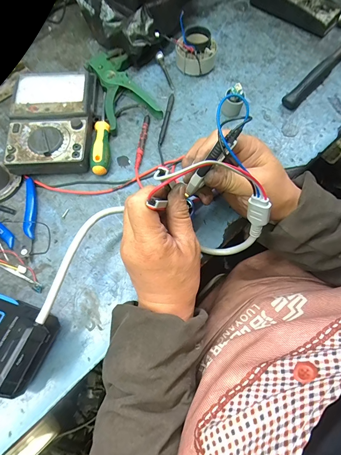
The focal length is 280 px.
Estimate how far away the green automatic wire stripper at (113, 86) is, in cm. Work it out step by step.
Opposite edges: (90, 59), (116, 133)
Physical size ≈ 13.0 cm
Size in pixels = √((116 − 90)² + (133 − 59)²) = 78 px
Distance from the camera = focal length × physical size / size in pixels = 280 × 13.0 / 78 = 46.7 cm
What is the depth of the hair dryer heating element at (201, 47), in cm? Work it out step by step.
Opposite edges: (196, 25), (196, 77)
Physical size ≈ 8.5 cm
Size in pixels = 77 − 25 = 52 px
Distance from the camera = focal length × physical size / size in pixels = 280 × 8.5 / 52 = 45.8 cm
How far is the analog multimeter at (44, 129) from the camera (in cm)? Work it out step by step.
Opposite edges: (50, 73), (50, 174)
Physical size ≈ 15.2 cm
Size in pixels = 174 − 73 = 101 px
Distance from the camera = focal length × physical size / size in pixels = 280 × 15.2 / 101 = 42.1 cm
